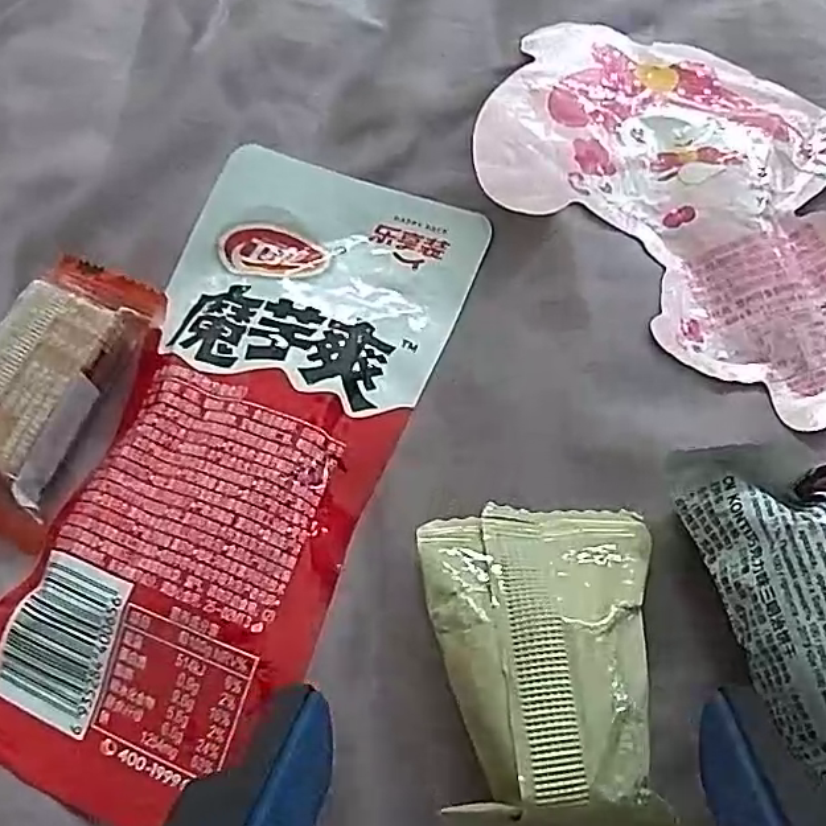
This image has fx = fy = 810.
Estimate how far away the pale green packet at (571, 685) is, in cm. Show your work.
Actual size ≈ 3.0 cm
Edge pixels: (454, 698), (648, 678)
Apparent size = sqrt((648 - 454)^2 + (698 - 678)^2) = 195 px
Depth = focal length * actual size / apparent size = 810 * 3.0 / 195 = 12.5 cm
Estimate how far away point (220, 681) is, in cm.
12.9
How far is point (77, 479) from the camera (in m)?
0.142
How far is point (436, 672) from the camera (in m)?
0.133
